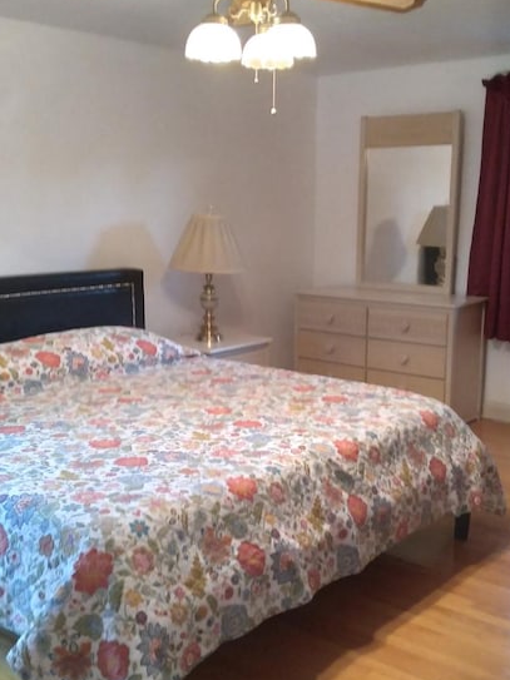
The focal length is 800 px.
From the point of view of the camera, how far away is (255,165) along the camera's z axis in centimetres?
504

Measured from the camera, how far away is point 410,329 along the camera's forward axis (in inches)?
184

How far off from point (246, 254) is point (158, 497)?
3141 mm

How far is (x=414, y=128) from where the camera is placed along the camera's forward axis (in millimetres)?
4963

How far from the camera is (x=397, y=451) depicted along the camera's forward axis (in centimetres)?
276

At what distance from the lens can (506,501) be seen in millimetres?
3590

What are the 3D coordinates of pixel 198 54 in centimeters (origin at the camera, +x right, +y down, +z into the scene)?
(-17, -88, 249)

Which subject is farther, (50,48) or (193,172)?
(193,172)

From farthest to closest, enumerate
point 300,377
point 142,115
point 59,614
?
point 142,115
point 300,377
point 59,614

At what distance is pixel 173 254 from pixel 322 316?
1131 millimetres

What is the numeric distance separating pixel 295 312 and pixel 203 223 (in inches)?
45.5

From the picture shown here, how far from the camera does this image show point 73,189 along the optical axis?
404cm

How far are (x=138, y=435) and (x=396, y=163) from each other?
10.2 feet

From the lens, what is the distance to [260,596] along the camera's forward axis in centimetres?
217

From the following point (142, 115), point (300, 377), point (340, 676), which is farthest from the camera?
point (142, 115)

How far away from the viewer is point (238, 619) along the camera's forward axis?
211cm

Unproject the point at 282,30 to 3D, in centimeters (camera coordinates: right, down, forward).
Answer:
(8, -91, 238)

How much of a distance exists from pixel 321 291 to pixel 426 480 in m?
2.42

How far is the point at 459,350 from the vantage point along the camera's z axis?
4586 mm

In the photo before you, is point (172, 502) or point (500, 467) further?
point (500, 467)

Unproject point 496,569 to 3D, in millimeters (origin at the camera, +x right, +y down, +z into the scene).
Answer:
(913, 866, 2977)

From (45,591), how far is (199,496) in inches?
18.3

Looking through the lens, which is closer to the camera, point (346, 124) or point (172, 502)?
point (172, 502)
